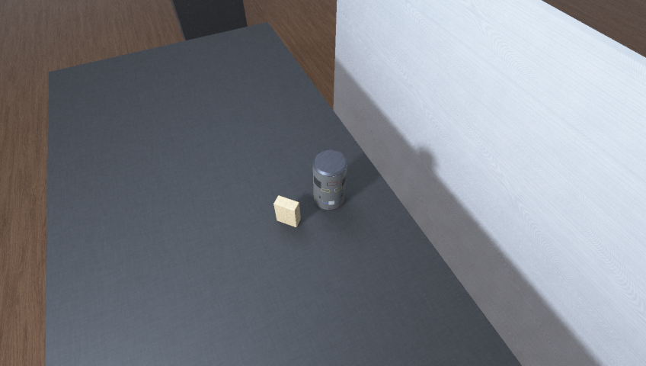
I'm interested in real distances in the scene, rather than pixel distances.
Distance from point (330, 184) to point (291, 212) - 9.2 cm
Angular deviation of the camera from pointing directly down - 38 deg
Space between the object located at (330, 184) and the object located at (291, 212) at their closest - 4.6 cm
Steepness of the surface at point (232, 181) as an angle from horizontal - 0 deg
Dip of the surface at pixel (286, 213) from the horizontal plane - 90 deg
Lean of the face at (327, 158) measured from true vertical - 90 deg
